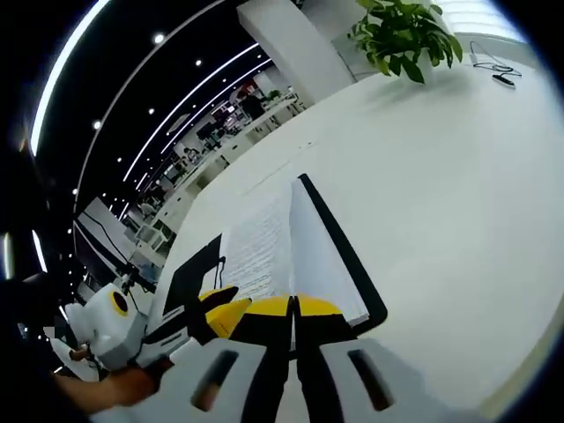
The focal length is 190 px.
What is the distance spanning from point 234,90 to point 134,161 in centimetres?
404.3

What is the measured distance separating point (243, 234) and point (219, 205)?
1.030 feet

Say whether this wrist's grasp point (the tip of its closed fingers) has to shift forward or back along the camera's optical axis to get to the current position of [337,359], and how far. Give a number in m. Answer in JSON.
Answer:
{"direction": "back", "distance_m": 0.078}

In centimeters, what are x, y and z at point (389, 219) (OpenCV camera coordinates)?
(11.4, 0.4, 19.1)

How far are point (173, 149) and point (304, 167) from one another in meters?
6.140

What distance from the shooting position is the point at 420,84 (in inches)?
15.03

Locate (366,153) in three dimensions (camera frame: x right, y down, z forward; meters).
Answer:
(0.139, -0.113, 0.303)

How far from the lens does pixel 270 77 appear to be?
5.256 meters

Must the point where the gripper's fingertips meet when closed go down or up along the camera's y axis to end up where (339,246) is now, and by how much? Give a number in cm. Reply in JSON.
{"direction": "up", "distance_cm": 2.7}

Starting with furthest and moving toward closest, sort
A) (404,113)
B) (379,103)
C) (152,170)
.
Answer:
(152,170), (379,103), (404,113)

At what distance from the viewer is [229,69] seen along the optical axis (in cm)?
458.4

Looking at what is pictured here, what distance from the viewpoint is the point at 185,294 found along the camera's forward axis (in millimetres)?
352

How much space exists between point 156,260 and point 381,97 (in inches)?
154.22

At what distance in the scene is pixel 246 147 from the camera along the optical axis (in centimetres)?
220.0

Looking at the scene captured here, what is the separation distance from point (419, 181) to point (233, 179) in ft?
2.233

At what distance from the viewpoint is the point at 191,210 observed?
920mm

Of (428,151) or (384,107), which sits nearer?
(428,151)

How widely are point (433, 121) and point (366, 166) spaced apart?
0.613ft

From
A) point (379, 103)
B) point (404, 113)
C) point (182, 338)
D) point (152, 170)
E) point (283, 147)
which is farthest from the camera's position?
point (152, 170)

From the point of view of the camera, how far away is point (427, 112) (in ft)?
0.883

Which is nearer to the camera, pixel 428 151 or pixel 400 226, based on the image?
pixel 400 226

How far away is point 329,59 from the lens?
6.372 ft

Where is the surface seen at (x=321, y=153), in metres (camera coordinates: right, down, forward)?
(0.074, -0.145, 0.410)

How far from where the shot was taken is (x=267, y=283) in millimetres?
225

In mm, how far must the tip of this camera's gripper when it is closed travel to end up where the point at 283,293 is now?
78

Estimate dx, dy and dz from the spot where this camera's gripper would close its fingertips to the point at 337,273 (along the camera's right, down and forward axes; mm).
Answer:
(44, -4, 51)

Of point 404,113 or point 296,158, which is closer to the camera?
point 404,113
